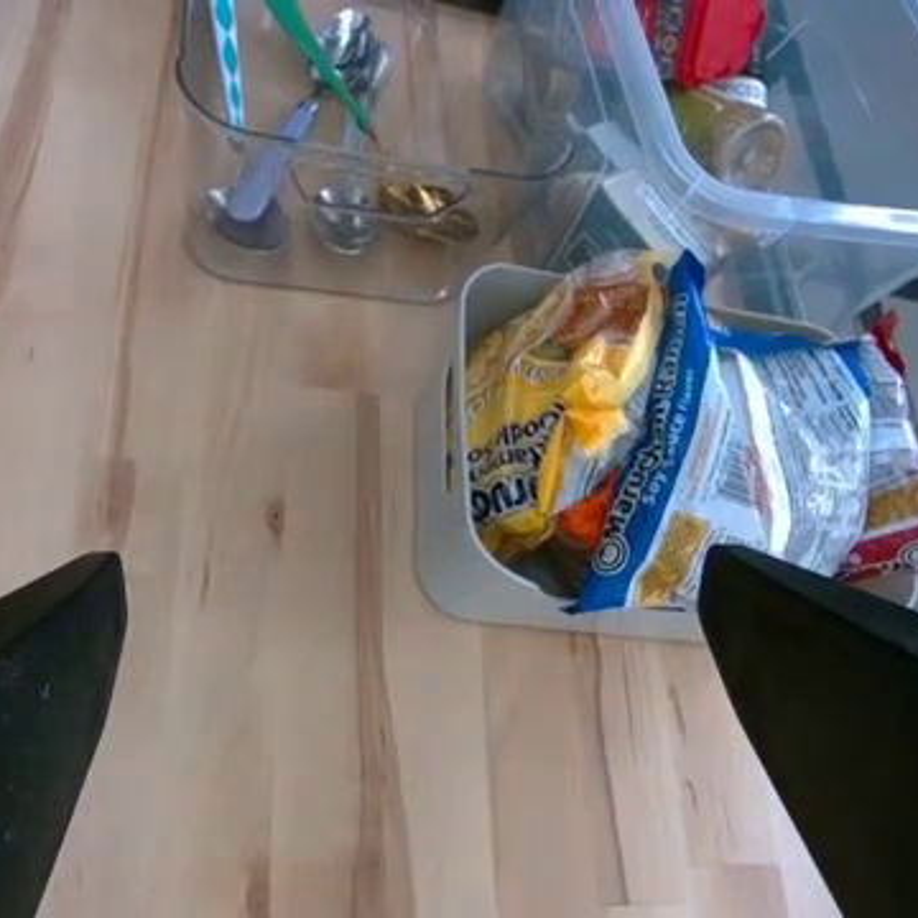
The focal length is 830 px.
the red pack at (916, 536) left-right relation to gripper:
right
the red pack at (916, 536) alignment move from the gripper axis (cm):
20.5 to the right and 8.5 down
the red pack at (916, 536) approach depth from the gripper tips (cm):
19.0
